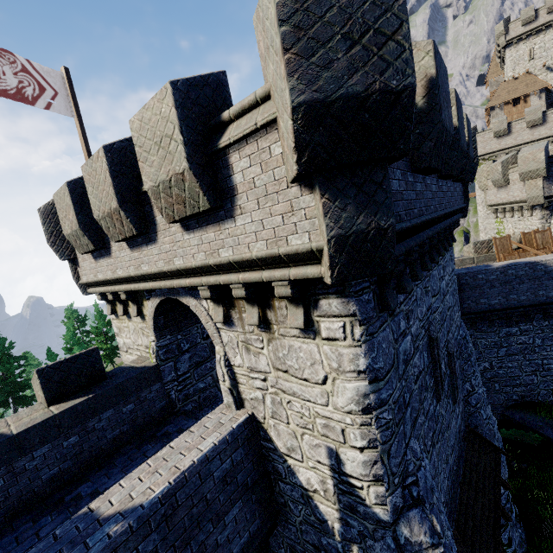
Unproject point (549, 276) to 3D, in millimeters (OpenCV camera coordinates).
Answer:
(15663, 25, 15836)

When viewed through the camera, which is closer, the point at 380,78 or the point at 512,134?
the point at 380,78

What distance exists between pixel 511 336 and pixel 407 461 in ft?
56.3

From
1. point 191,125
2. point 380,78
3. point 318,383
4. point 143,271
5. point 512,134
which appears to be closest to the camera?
point 380,78

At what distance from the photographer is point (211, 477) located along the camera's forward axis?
5102 millimetres

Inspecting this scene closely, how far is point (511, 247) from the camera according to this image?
63.4ft

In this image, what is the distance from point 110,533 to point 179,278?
13.7 ft

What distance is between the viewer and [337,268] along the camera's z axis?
136 inches

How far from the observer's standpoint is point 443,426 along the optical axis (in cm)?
771

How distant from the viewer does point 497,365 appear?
17547 millimetres

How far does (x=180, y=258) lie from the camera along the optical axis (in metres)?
5.57

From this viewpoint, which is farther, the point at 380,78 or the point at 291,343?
the point at 291,343

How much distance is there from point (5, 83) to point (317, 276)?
10379mm

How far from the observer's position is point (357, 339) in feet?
13.7

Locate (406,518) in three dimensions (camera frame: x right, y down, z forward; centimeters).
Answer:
(220, 409, 468)

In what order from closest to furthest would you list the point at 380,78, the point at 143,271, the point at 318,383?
the point at 380,78 < the point at 318,383 < the point at 143,271

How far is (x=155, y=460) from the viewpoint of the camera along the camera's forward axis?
513cm

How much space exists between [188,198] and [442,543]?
724 cm

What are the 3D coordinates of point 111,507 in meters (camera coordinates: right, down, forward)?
(-2.57, 3.59, 4.29)

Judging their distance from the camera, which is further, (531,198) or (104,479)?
(531,198)

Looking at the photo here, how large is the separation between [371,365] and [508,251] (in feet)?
70.1

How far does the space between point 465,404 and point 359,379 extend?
9706 millimetres

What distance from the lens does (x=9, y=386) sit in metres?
31.1
